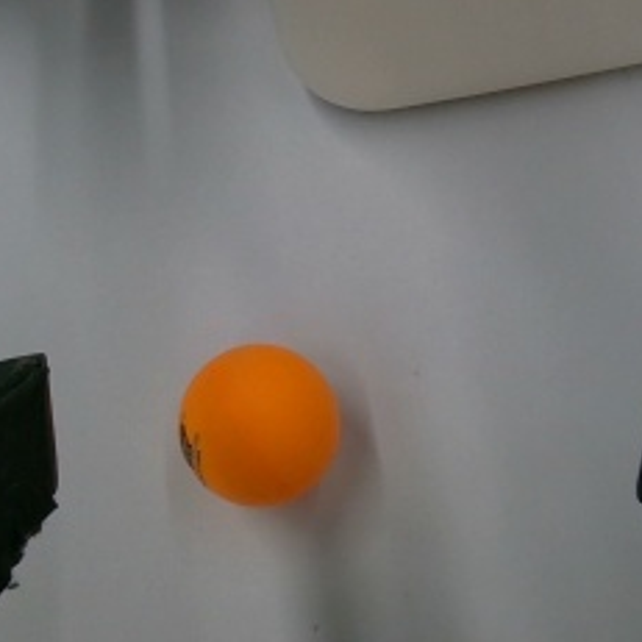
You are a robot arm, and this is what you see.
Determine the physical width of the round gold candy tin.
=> I don't see a round gold candy tin.
At what distance from the camera does the ball appear?
=> Looking through the camera, the ball is about 138 mm away.
